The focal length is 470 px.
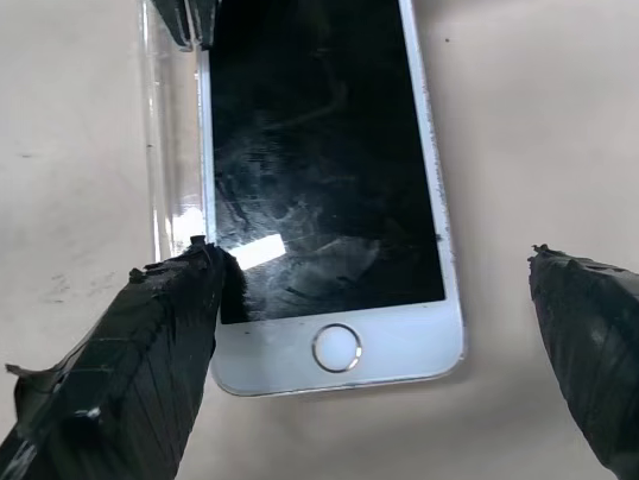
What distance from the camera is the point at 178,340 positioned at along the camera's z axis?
0.247 feet

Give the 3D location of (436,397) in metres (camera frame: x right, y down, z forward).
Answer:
(0.028, 0.037, 0.111)

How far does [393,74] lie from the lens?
0.110 metres

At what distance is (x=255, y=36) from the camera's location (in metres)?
0.116

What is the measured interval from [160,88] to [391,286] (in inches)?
3.33

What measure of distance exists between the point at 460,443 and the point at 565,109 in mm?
91

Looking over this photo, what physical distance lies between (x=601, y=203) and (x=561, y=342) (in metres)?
0.054

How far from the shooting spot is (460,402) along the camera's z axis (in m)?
0.109

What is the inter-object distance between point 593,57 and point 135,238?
5.28 inches

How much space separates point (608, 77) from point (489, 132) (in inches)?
1.50

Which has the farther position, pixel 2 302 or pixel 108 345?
pixel 2 302

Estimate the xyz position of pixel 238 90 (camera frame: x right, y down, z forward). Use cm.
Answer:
(-2.0, -3.6, 11.3)

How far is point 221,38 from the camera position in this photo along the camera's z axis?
116mm

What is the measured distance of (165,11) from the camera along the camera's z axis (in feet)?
0.340

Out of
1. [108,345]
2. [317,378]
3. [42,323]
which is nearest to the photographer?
[108,345]

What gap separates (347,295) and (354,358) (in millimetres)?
13

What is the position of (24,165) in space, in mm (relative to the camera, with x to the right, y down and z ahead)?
(-80, -20, 127)

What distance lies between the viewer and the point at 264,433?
0.363ft

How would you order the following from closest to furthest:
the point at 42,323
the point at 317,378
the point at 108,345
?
the point at 108,345 → the point at 317,378 → the point at 42,323

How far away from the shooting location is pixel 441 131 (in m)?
0.125

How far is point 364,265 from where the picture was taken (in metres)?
0.100

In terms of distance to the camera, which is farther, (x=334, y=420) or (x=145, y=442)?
(x=334, y=420)

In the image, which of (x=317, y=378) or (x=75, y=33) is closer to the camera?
(x=317, y=378)
